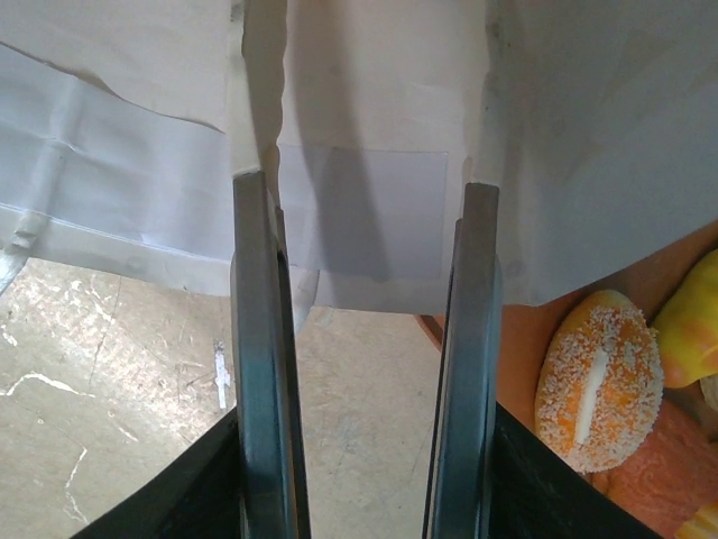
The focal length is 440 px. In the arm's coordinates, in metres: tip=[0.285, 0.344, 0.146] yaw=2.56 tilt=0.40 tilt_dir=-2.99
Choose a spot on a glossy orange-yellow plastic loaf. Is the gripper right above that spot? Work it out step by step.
Glossy orange-yellow plastic loaf: at (687, 325)
Where the gripper would land: (365, 416)
Gap right in the picture ≈ 0.243 m
Gap up in the picture ≈ -0.045 m (measured in the arm's xy plane; from this camera angle, the point appears above the landing spot)
Picture right, in the arm's axes = (cos(yaw), sin(yaw)) = (cos(2.56), sin(2.56)) = (-0.836, 0.549)
Picture up, in the arm's axes = (-sin(yaw), cos(yaw)) = (-0.549, -0.836)
Move = gap right × picture right + gap up × picture up = 0.243 × (-0.836, 0.549) + (-0.045) × (-0.549, -0.836) = (-0.178, 0.171) m
New position = tip + move = (0.285, 0.344) + (-0.178, 0.171) = (0.107, 0.515) m
Length of the move = √((-0.178)² + 0.171²) = 0.247 m
Lined up (within 0.02 m)? 0.247 ≥ 0.02, so no
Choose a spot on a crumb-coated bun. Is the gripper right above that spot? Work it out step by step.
Crumb-coated bun: at (599, 392)
Where the gripper would land: (365, 416)
Gap right in the picture ≈ 0.157 m
Gap up in the picture ≈ -0.066 m (measured in the arm's xy plane; from this camera angle, the point appears above the landing spot)
Picture right, in the arm's axes = (cos(yaw), sin(yaw)) = (cos(2.56), sin(2.56)) = (-0.836, 0.549)
Picture up, in the arm's axes = (-sin(yaw), cos(yaw)) = (-0.549, -0.836)
Move = gap right × picture right + gap up × picture up = 0.157 × (-0.836, 0.549) + (-0.066) × (-0.549, -0.836) = (-0.095, 0.141) m
New position = tip + move = (0.285, 0.344) + (-0.095, 0.141) = (0.190, 0.485) m
Length of the move = √((-0.095)² + 0.141²) = 0.170 m
Lined up (within 0.02 m)? 0.170 ≥ 0.02, so no
